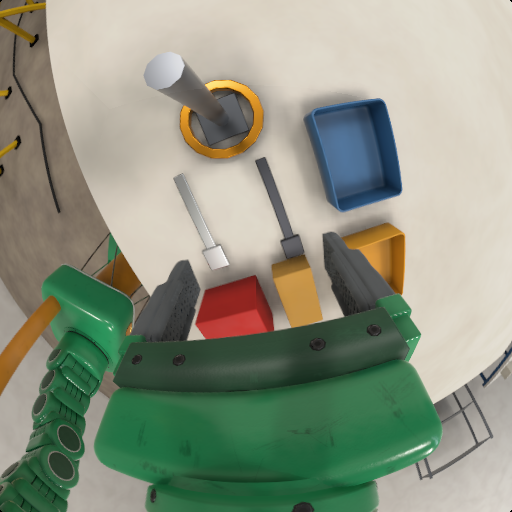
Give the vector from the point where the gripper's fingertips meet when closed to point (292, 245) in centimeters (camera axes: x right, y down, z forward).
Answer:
(5.7, -2.2, 18.5)

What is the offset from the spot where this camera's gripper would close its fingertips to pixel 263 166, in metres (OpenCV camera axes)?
(0.010, -0.130, 0.133)

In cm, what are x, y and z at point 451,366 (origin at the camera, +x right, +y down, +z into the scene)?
(95.8, 54.2, 65.5)

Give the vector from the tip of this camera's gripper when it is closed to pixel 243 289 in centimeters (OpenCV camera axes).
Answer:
(-2.1, 4.9, 19.3)

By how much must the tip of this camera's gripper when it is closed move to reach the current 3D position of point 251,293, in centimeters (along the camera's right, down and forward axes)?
(-0.8, 5.2, 17.6)

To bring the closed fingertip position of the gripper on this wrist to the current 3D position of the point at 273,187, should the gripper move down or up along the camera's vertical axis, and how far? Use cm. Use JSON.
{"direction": "up", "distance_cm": 10.3}

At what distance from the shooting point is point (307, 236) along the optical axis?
34.1cm

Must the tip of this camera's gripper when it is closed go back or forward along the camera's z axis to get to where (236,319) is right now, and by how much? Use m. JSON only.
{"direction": "forward", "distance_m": 0.150}

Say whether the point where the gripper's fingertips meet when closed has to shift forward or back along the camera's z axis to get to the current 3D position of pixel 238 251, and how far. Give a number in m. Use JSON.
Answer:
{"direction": "forward", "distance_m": 0.199}

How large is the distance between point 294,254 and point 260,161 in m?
0.15

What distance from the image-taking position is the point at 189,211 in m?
0.32

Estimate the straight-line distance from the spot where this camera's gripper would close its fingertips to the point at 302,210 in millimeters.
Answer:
196

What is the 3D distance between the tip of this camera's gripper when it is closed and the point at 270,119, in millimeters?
220

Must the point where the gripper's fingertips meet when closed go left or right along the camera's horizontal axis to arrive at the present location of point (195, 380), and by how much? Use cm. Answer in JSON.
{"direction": "left", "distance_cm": 1.8}

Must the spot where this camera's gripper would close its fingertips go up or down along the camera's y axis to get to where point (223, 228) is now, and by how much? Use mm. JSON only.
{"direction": "up", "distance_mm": 48}

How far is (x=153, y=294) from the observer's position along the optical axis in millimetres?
117

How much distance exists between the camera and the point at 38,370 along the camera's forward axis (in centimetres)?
161.3

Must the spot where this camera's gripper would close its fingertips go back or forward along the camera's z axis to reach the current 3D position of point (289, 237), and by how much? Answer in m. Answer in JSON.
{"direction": "forward", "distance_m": 0.183}
